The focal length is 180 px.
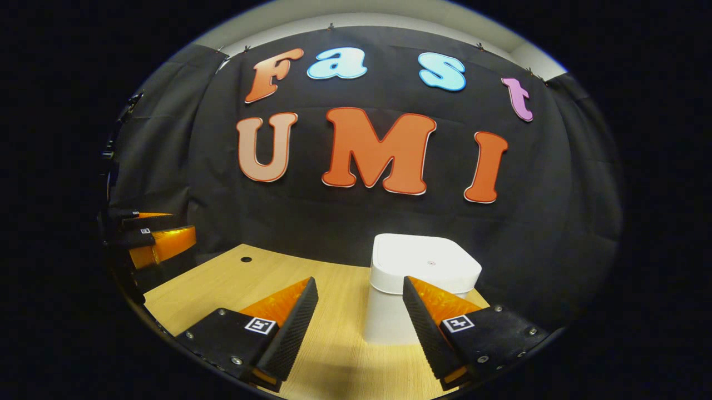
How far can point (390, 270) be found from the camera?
0.247m

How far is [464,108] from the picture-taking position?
0.436m

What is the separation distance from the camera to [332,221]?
24.14 inches

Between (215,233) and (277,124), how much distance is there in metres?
0.563

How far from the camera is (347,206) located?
58.9 centimetres

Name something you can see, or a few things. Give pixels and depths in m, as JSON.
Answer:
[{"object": "bin", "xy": [389, 316], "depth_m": 0.255}, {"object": "light wooden desk", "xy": [239, 283], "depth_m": 0.387}]

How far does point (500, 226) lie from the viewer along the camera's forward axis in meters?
0.538

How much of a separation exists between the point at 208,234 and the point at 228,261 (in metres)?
0.180

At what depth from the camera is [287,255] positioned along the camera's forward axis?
652 millimetres

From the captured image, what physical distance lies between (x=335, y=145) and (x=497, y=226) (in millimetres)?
692

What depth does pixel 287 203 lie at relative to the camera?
2.016 ft

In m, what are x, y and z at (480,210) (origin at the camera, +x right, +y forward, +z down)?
(0.450, 0.534, 0.023)

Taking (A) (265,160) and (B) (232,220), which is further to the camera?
(B) (232,220)

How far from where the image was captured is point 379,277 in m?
0.253

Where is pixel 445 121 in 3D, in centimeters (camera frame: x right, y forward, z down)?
(28.4, 45.9, -30.2)

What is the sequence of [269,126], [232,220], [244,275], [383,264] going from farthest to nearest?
[232,220] → [269,126] → [244,275] → [383,264]

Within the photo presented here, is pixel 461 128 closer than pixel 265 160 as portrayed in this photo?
Yes

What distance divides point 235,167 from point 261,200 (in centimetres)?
20.8
